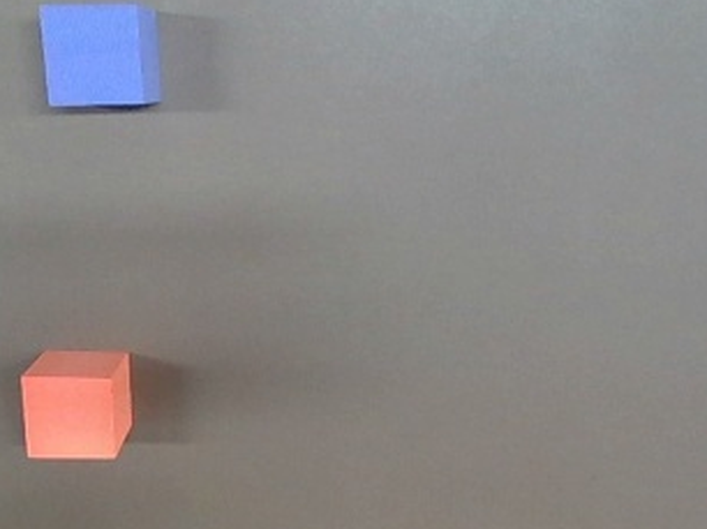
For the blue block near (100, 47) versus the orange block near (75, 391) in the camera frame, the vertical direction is up.
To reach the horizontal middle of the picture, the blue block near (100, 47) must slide right.
